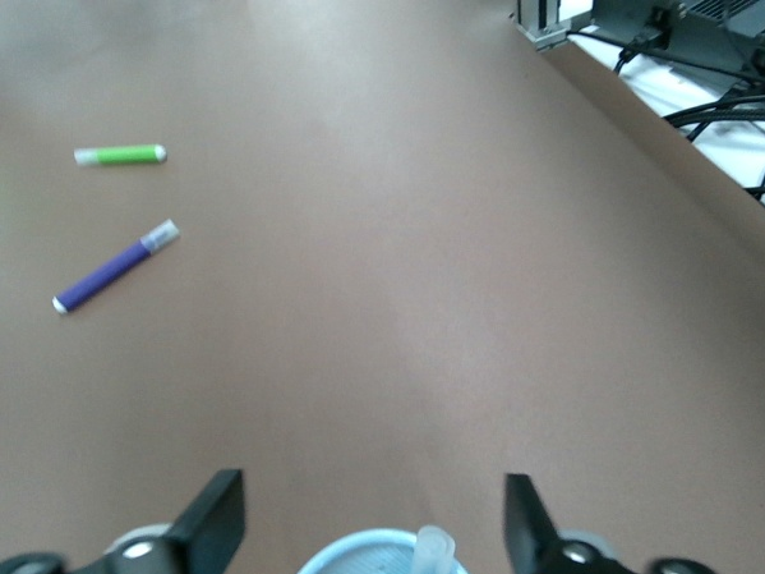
<question>How far is the blue marker @ (72, 297) beyond where the jaws currently end, along the gripper axis in millimetres?</question>
<answer>307 millimeters.</answer>
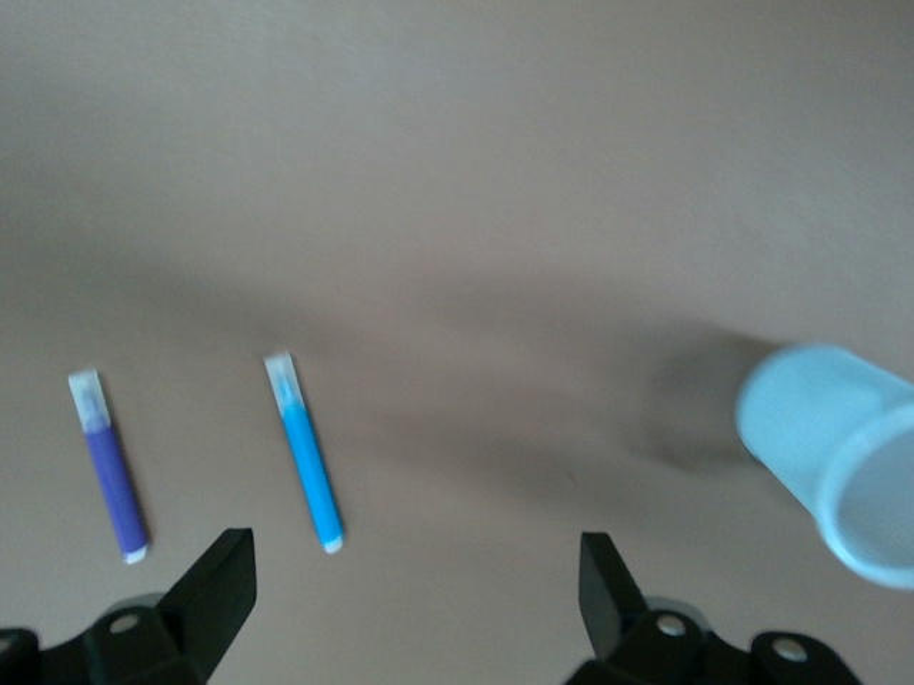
<question>How far is the blue marker @ (280, 370) beyond where the jaws currently end, along the gripper axis in millimetres?</question>
<answer>171 millimeters.</answer>
